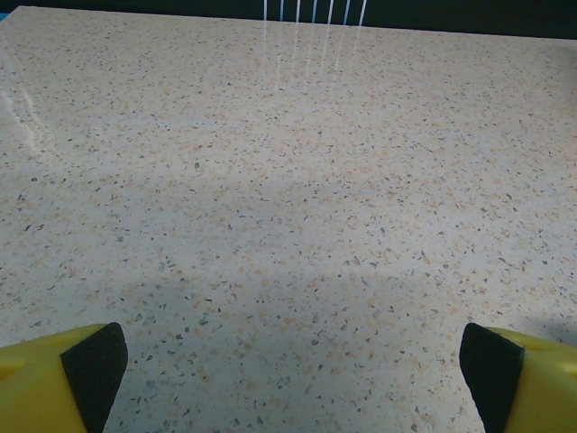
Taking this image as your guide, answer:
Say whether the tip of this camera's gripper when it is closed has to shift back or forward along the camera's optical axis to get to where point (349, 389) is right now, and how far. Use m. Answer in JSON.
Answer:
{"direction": "forward", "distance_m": 0.057}

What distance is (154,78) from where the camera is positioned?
302 millimetres

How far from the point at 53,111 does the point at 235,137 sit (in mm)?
142

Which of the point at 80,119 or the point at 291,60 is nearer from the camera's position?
the point at 80,119

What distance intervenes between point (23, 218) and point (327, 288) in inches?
6.89

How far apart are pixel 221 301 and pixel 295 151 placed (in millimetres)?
124

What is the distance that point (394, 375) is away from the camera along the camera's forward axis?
0.155 metres

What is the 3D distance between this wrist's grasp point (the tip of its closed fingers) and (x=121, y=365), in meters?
0.046

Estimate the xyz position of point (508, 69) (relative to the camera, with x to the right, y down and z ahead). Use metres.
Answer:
(0.227, -0.150, 0.358)

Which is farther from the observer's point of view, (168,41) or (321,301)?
(168,41)

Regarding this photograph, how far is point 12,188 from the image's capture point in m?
0.211

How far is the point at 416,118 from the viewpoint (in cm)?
28.8

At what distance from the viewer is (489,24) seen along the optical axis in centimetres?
42.2

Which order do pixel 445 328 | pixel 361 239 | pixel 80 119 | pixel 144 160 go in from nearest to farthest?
pixel 445 328
pixel 361 239
pixel 144 160
pixel 80 119

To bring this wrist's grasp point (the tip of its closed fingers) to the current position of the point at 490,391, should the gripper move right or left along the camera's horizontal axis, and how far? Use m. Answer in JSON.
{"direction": "right", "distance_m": 0.046}

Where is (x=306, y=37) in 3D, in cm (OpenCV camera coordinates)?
(2.0, -19.2, 37.5)

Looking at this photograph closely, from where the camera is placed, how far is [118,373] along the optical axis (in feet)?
0.298

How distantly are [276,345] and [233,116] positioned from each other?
181 mm

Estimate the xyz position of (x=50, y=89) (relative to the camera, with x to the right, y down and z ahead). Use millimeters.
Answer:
(-193, -103, 282)

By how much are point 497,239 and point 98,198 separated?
24.2cm

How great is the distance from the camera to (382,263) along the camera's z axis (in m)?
0.194

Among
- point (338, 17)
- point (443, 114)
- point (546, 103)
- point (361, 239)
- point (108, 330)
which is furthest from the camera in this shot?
point (338, 17)

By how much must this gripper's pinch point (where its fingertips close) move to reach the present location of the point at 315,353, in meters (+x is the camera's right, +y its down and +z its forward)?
(0.011, 0.028, 0.066)

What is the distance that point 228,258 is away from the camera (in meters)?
0.189

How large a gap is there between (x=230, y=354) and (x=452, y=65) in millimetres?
351

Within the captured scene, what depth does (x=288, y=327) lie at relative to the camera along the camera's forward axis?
0.166 metres

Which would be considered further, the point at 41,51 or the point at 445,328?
the point at 41,51
